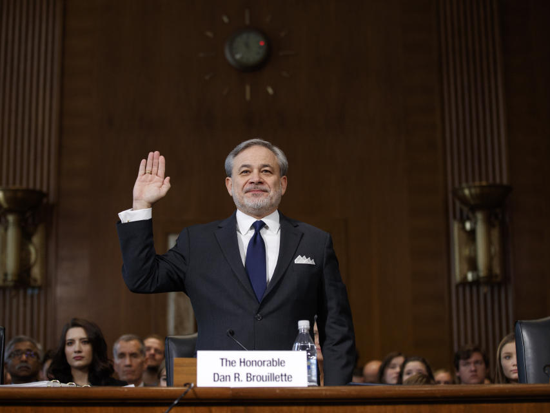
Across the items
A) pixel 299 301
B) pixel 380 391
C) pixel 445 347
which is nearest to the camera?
pixel 380 391

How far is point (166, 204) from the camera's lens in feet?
22.7

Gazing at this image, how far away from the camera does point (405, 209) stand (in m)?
6.98

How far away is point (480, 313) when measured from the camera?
6779 mm

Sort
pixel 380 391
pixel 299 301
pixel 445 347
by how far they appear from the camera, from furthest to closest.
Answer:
pixel 445 347, pixel 299 301, pixel 380 391

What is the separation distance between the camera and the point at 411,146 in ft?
23.2

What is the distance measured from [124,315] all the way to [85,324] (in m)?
2.20

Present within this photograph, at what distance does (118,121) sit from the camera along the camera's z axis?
702cm

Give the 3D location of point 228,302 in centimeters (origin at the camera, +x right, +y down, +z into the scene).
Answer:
(-16, 32, 259)

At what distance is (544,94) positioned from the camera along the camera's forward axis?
7161 millimetres

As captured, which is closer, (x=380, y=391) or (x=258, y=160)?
(x=380, y=391)

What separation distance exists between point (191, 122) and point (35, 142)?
56.2 inches

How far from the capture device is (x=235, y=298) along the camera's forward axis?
2.58m

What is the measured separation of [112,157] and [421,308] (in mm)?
3091

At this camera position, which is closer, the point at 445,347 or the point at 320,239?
the point at 320,239

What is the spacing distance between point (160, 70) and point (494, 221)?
333cm

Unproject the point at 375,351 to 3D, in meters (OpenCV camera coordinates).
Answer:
(0.88, 1.27, 6.77)

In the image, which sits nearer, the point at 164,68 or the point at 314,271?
the point at 314,271

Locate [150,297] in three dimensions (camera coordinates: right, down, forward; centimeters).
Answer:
(-110, 80, 679)

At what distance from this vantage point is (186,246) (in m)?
2.74

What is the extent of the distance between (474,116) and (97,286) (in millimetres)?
3755

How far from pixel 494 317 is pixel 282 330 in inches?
183

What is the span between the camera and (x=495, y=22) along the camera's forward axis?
7205mm
